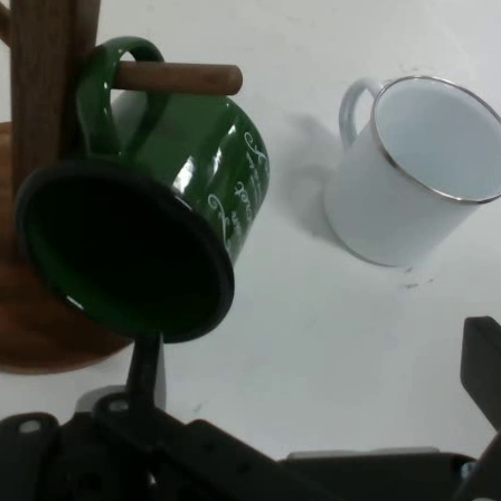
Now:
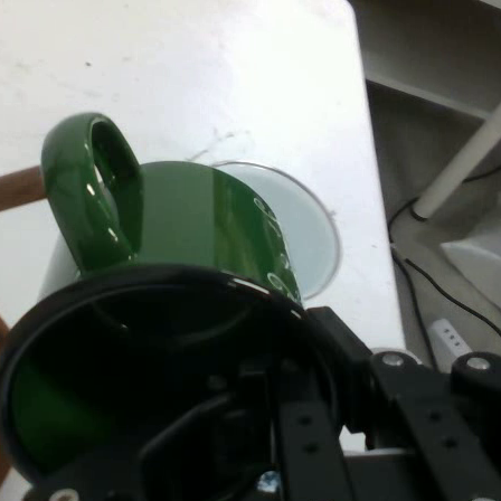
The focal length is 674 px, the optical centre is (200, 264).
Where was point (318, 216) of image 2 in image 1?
[499, 135]
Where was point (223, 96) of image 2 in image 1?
[411, 33]
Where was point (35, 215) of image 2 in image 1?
hidden
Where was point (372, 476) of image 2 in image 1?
on the gripper
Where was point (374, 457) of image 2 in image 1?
on the gripper
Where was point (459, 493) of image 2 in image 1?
on the gripper
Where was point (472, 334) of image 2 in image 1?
out of view
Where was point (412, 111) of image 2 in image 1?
out of view
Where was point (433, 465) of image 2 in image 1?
on the gripper
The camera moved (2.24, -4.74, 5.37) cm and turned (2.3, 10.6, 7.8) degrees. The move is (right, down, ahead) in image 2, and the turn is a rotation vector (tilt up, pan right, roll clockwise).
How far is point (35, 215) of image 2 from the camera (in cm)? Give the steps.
Match in image 1: hidden, so can't triangulate
Depth by eye ≈ 38.4 cm
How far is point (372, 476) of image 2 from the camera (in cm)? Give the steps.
Match in image 1: it moves with the camera, so can't triangulate
Depth by eye ≈ 11.2 cm
